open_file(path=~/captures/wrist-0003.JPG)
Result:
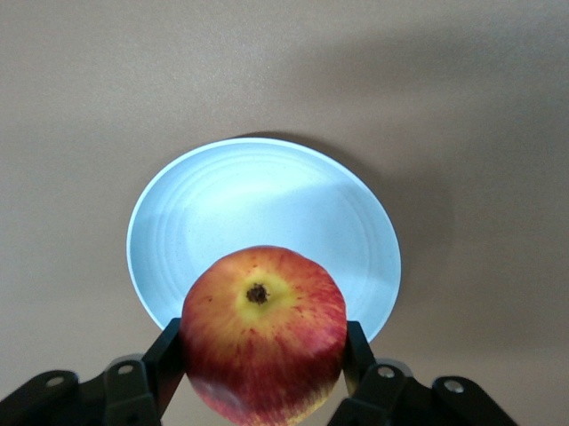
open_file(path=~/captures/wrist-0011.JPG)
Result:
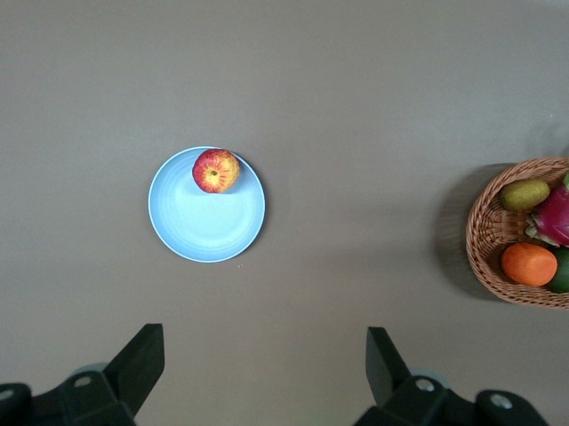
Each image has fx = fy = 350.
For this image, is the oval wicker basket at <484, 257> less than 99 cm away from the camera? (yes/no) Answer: yes
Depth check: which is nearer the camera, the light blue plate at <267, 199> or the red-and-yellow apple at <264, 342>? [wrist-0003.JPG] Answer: red-and-yellow apple
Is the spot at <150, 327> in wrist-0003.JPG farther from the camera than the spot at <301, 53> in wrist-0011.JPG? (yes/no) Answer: no
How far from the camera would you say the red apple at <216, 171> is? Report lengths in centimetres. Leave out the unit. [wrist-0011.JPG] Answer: 53.2
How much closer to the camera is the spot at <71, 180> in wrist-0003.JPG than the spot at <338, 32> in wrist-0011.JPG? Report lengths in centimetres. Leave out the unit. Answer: 30.5
